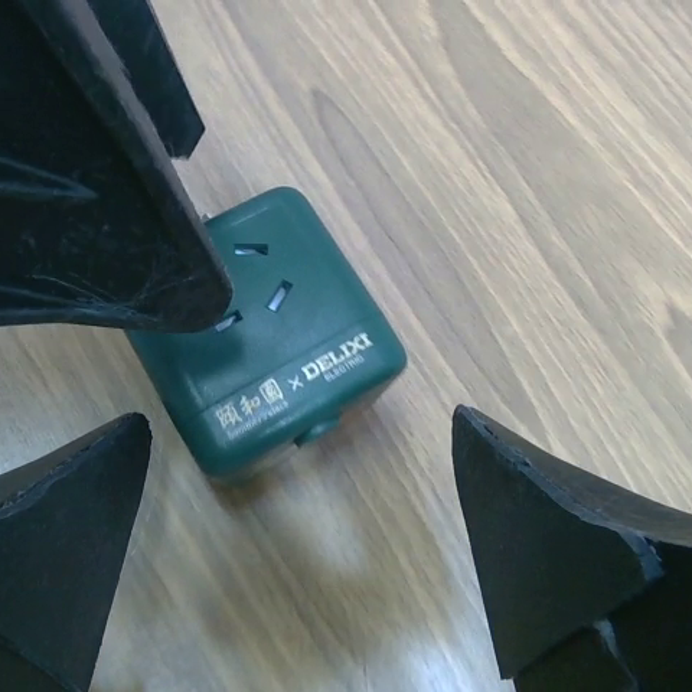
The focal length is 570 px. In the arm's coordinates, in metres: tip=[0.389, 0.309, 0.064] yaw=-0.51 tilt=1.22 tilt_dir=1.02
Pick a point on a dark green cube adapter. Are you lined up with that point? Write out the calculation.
Dark green cube adapter: at (304, 349)
Going straight down, the gripper lands at: (298, 423)
Offset right in the image ≈ 0.000 m
Offset up in the image ≈ 0.013 m
Image right, in the arm's axes = (cos(yaw), sin(yaw)) = (cos(-0.51), sin(-0.51)) = (0.873, -0.488)
Image up, in the arm's axes = (-sin(yaw), cos(yaw)) = (0.488, 0.873)
Move = offset right × image right + offset up × image up = 0.000 × (0.873, -0.488) + 0.013 × (0.488, 0.873) = (0.006, 0.011) m
Goal = tip + move = (0.389, 0.309) + (0.006, 0.011) = (0.395, 0.320) m
Distance to move = √(0.006² + 0.011²) = 0.013 m
Lined up (within 0.02 m)? 0.013 < 0.02, so yes
